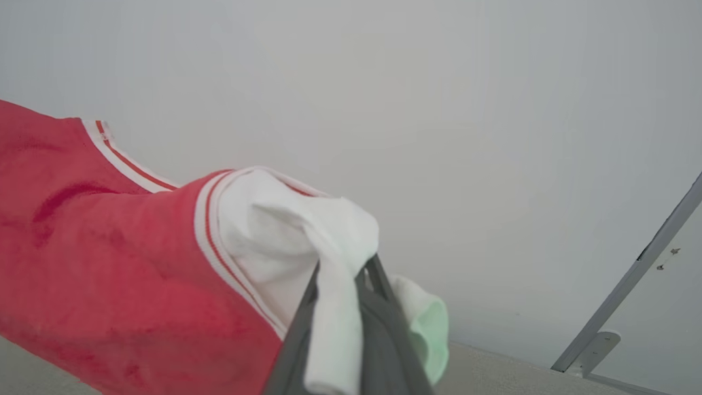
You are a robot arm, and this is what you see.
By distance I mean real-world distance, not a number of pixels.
(1) Work out how far the point at column 609, row 92 is from the point at column 690, row 391.
Solution: ~646 millimeters
(2) Work out how far the point at column 662, row 347 is from the point at column 453, row 241.
Solution: ~393 millimeters
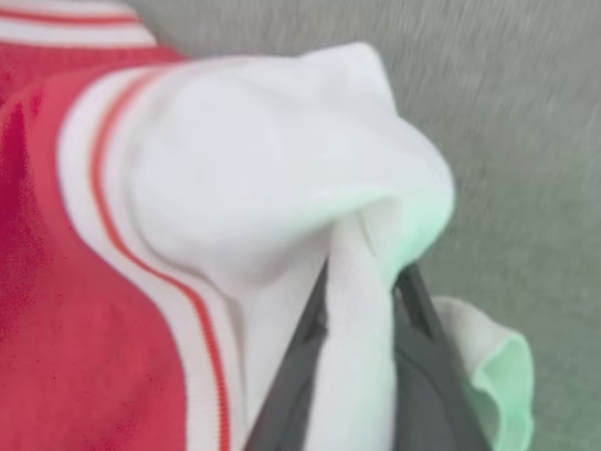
(3) Work out how far the point at column 478, row 150 is from the point at column 52, row 254.
Solution: ~117 millimeters
(4) Work out how far the point at column 48, row 326 is from the point at column 38, row 76.
Solution: ~68 millimeters
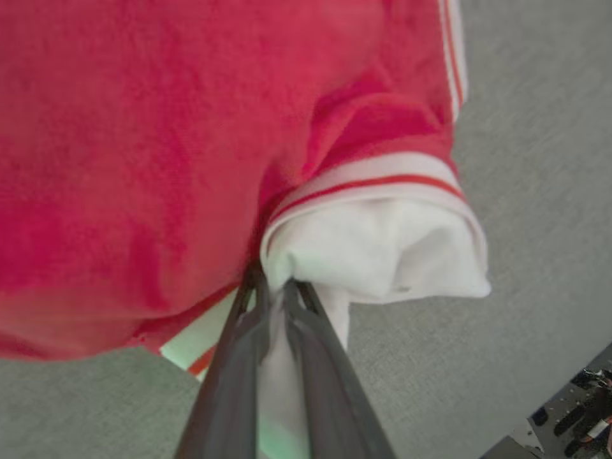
(5) Work out how far the point at column 568, row 197 is from the point at column 522, row 361.
Solution: ~91 millimeters
(6) Work out how far the point at column 548, row 295 is from the point at column 426, row 418.
Solution: ~92 millimeters
